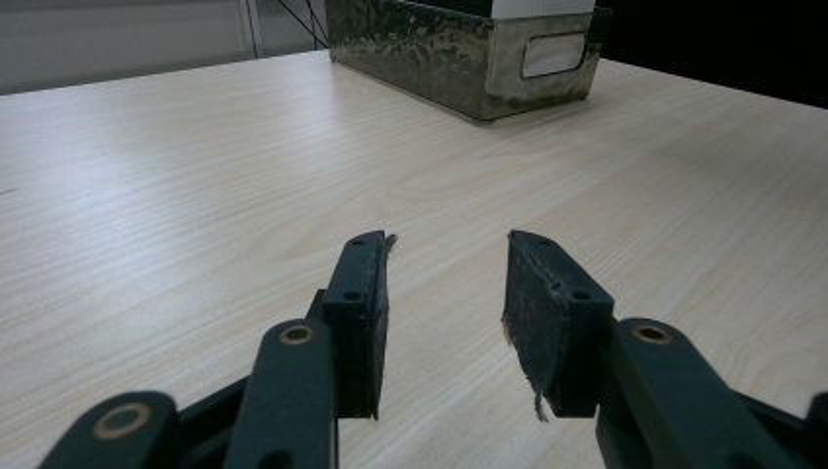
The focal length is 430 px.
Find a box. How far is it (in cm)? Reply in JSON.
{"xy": [469, 59], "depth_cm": 33.5}
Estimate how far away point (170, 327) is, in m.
0.168
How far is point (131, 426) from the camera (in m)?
0.051
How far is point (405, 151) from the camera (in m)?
0.311
